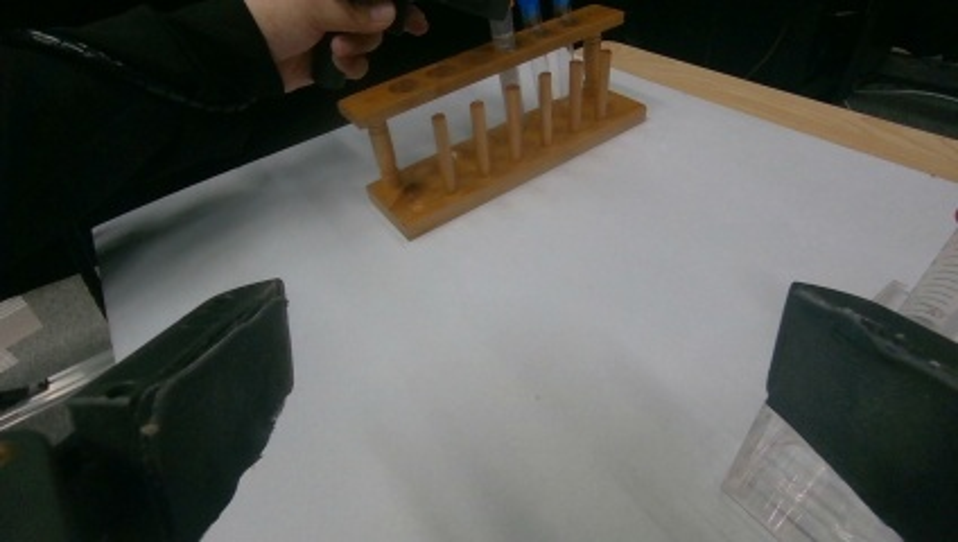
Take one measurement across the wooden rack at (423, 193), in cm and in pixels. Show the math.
True size ≈ 19.5 cm
Edges: (381, 166), (609, 80)
Apparent size = √((609 - 381)² + (166 - 80)²) = 244 px
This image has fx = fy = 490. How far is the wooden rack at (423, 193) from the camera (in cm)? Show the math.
Depth = focal length × true size / apparent size = 490 × 19.5 / 244 = 39.2 cm
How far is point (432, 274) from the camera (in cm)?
32.2
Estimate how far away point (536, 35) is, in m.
0.37
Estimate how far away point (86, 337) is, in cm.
128.2
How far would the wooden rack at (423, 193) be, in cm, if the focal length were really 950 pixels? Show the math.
Depth = focal length × true size / apparent size = 950 × 19.5 / 244 = 75.9 cm
